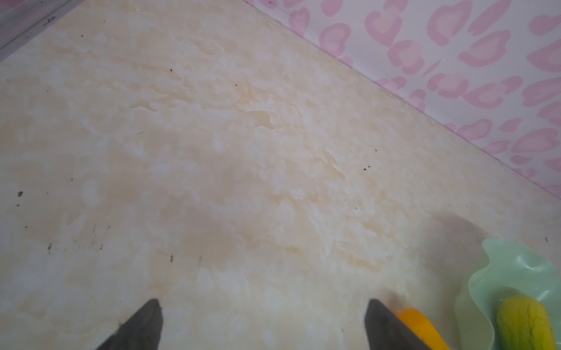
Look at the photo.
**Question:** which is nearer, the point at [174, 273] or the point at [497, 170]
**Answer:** The point at [174, 273]

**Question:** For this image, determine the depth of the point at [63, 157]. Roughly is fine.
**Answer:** Approximately 20cm

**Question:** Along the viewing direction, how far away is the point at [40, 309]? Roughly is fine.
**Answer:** Approximately 16cm

